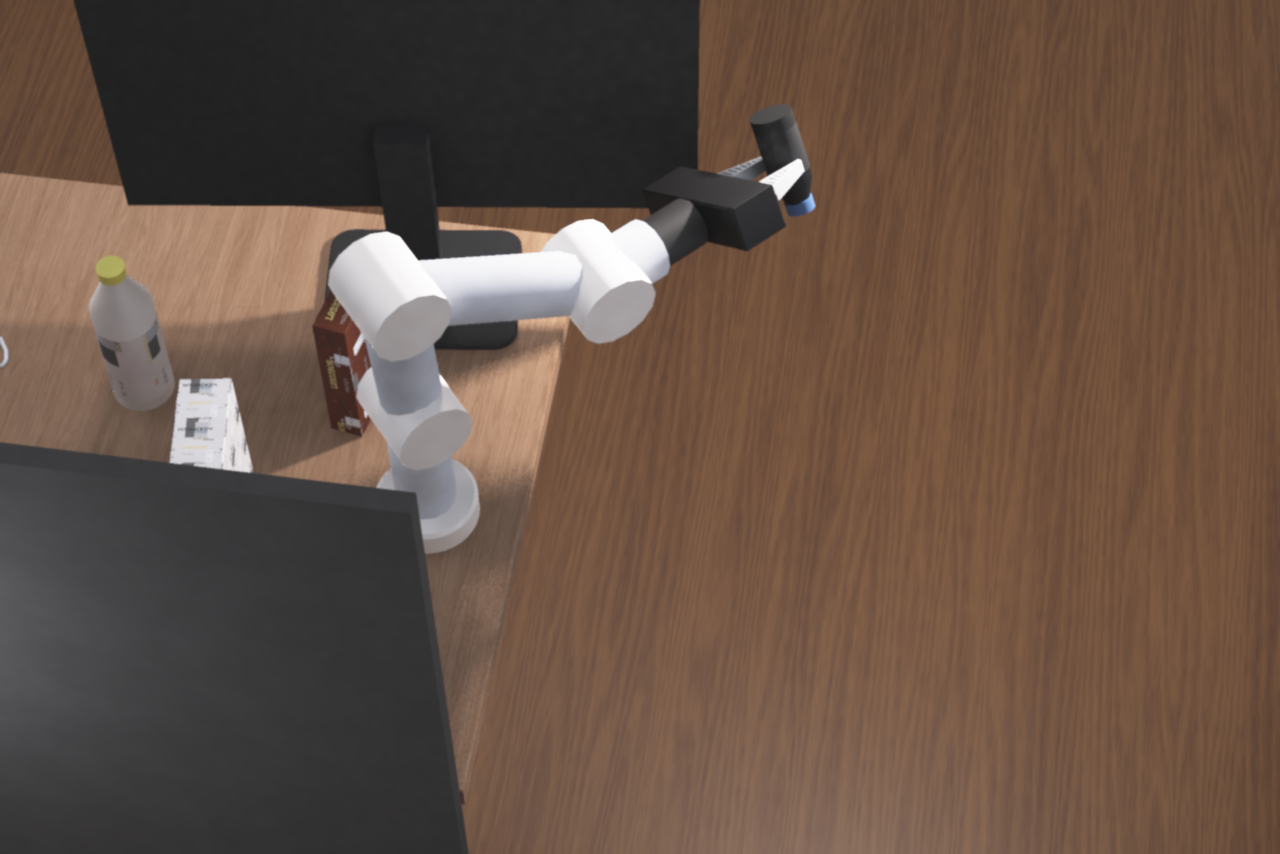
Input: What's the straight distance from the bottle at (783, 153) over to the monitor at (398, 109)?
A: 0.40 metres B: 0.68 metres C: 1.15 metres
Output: A
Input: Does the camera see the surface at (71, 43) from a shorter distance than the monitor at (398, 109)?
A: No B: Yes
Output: A
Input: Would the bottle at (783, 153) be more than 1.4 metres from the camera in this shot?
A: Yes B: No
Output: A
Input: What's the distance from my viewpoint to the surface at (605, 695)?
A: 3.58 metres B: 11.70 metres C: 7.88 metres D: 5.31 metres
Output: A
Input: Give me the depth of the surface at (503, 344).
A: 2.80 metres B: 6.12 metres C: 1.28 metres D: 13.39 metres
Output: A
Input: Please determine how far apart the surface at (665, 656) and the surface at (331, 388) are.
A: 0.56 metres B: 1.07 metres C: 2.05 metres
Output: B
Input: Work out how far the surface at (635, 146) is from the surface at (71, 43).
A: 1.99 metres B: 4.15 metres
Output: A
